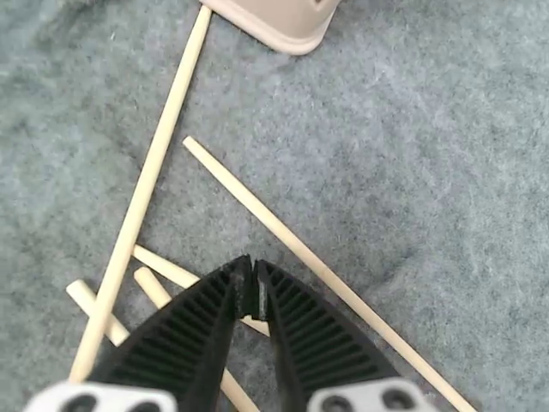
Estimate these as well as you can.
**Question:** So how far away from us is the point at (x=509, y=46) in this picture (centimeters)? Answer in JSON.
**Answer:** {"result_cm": 22.5}

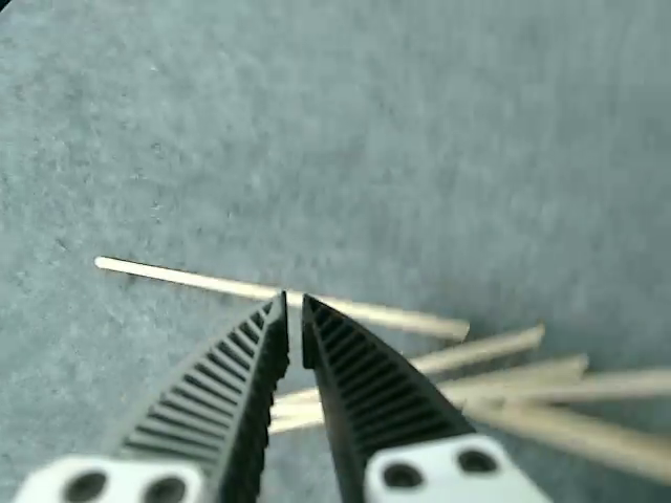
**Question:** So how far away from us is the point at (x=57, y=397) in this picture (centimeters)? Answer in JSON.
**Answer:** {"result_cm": 22.8}

